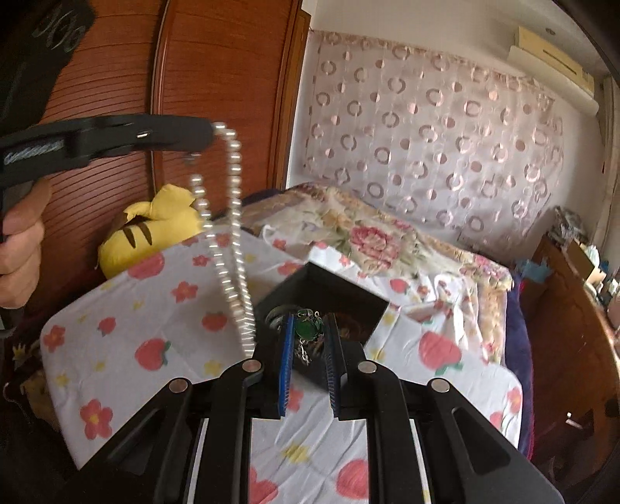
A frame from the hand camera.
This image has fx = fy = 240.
Operator: depth from camera for the spot at pixel [135, 364]
1: 141 centimetres
2: 76 centimetres
3: 22 centimetres
4: 41 centimetres
Robot: 3
Operator: How much distance separates the camera from the spot at pixel [339, 203]?
1: 129 centimetres
2: 218 centimetres
Robot: 1
Operator: In terms of distance from the camera, does the spot at pixel [471, 368] exceed the spot at pixel [431, 213]?
1: Yes
2: No
Robot: 2
Operator: Estimate the real-world distance between the spot at pixel [493, 189] and the spot at pixel [418, 91].
1: 25 centimetres
2: 49 centimetres
3: 97 centimetres
4: 189 centimetres
Robot: 3
Operator: Estimate the real-world distance between the spot at pixel [468, 172] and the spot at pixel [339, 203].
1: 116 centimetres
2: 54 centimetres
Robot: 1
